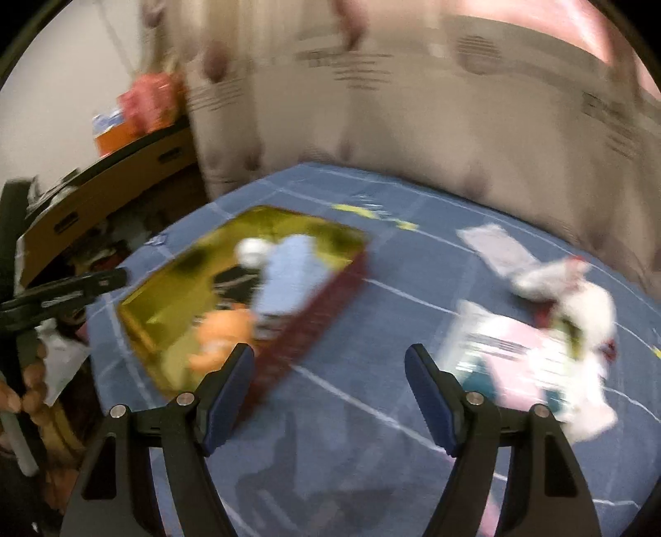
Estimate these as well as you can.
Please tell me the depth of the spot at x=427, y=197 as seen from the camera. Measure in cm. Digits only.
41.1
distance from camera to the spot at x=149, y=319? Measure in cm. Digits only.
23.8
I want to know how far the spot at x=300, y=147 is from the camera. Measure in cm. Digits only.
58.7
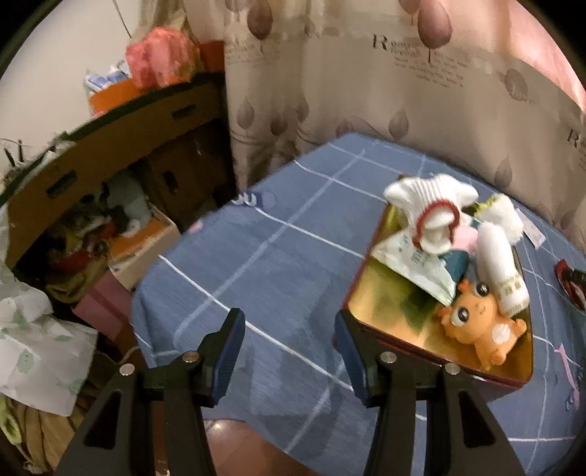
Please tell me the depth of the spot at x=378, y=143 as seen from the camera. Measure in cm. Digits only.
46.1
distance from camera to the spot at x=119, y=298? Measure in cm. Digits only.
64.3
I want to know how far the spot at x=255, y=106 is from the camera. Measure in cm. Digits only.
50.4
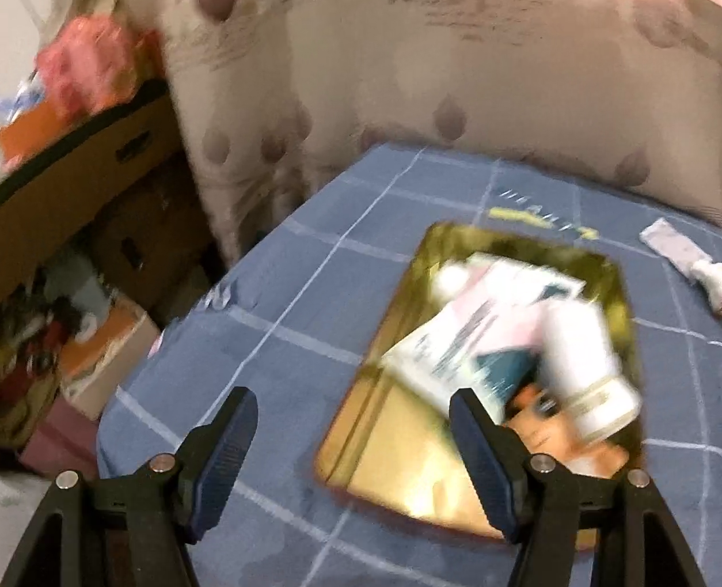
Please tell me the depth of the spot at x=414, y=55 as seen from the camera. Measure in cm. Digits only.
43.6
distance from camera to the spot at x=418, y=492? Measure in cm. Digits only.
18.3
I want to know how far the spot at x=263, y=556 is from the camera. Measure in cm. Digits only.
15.5
